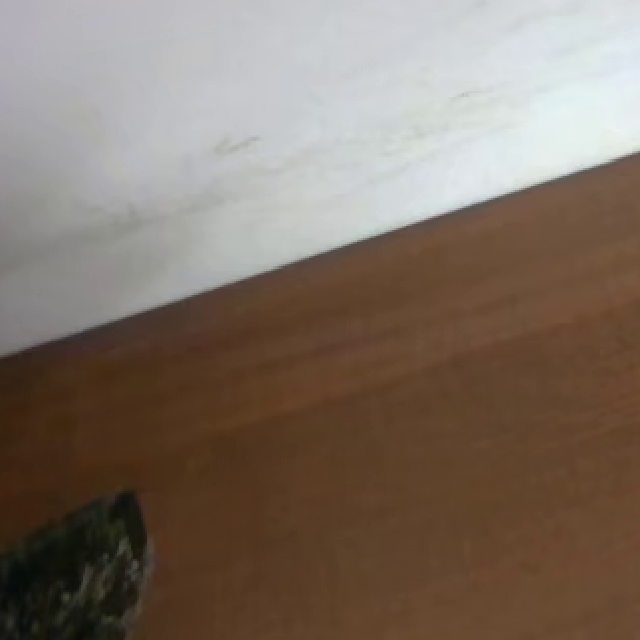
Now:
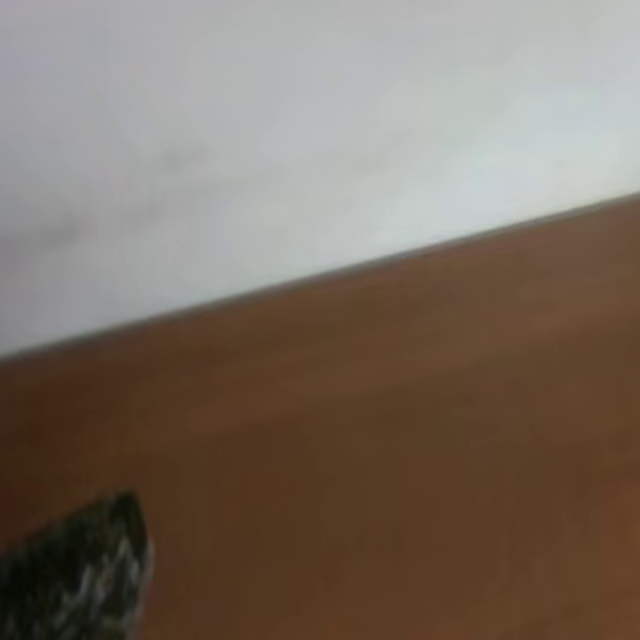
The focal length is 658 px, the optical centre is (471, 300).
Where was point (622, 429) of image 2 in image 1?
out of view
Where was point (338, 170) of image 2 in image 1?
[397, 135]
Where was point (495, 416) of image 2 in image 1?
[570, 389]
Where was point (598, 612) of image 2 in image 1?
out of view
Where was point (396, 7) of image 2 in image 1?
out of view
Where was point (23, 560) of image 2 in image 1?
on the gripper
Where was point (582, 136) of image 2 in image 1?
out of view
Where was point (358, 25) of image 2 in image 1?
out of view
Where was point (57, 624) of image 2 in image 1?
on the gripper
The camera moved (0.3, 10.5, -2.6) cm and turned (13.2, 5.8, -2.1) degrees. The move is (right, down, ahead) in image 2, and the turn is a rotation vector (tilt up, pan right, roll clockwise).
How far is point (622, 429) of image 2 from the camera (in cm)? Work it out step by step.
Same point in image 1: out of view, so can't triangulate
Depth: about 54.0 cm
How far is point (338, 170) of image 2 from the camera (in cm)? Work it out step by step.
Same point in image 1: (397, 135)
Lens distortion: small
Corrected for the turn = (397, 135) rotated by (-13.2, -5.8, 2.1) degrees = (335, 285)
Disparity in y = 285 - 170 = 115 px
Pixels from centre = 285 - 300 = -15 px
Depth = (focal length * move down - pixels from centre * move ahead) / disparity = (658 * 10.5 - (-15) * (-2.6)) / 115 = (6909 - 39) / 115 = 6870 / 115 = 59.7 cm
